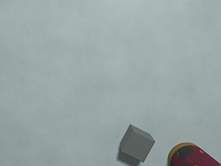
1. How far does pixel (85, 33) sit from the block at (137, 143)? Answer in meters. Roughly is fine. Answer in a sentence.
The distance from the block at (137, 143) to pixel (85, 33) is 0.20 meters.
2. Please tell me the depth of pixel (69, 117) as seen from the camera. Answer in meters. Roughly is fine. Answer in a sentence.
The depth of pixel (69, 117) is 0.35 meters.
3. Looking at this photo, what's the depth of the block at (137, 143)? Answer in meters. Roughly is fine. Answer in a sentence.
From the viewpoint of this photo, the block at (137, 143) is 0.32 meters away.
4. Camera-to-pixel (70, 31) range? Answer in meters. Roughly is fine. Answer in a sentence.
The depth of pixel (70, 31) is 0.34 meters.
